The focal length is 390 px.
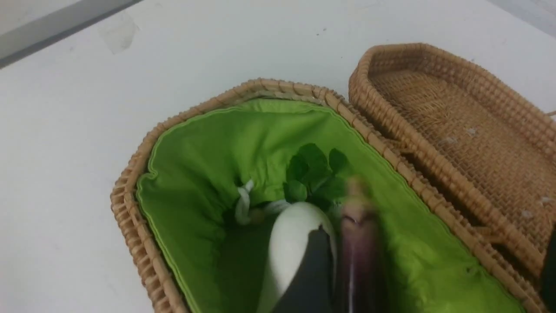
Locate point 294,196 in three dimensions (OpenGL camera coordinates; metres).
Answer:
(0.006, -0.027, -0.320)

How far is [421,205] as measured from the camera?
0.23 meters

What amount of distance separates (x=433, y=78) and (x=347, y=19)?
0.17 meters

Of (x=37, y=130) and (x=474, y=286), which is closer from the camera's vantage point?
(x=474, y=286)

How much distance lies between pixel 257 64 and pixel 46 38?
309 mm

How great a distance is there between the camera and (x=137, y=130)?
0.44 metres

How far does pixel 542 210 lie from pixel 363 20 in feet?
1.05

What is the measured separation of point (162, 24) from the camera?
21.23 inches

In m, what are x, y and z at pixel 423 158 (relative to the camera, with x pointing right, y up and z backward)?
(0.090, 0.004, -0.259)

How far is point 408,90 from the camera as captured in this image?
1.149 ft

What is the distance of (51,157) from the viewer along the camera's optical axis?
1.417 ft

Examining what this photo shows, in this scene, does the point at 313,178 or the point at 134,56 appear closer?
the point at 313,178

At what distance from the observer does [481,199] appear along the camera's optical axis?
0.777ft

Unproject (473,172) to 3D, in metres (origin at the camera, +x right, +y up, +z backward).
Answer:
(0.140, -0.007, -0.297)

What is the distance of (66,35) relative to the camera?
0.55 metres

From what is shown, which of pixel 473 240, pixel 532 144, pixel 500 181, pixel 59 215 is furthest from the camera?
pixel 59 215

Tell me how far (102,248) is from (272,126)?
205mm

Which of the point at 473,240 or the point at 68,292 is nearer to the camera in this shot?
the point at 473,240

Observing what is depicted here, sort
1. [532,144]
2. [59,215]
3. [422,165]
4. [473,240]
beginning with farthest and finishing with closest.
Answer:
[59,215]
[532,144]
[422,165]
[473,240]

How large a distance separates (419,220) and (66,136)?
0.40 m

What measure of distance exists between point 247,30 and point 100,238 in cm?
31.1

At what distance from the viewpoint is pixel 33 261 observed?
0.36m

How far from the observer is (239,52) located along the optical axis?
49.5 centimetres
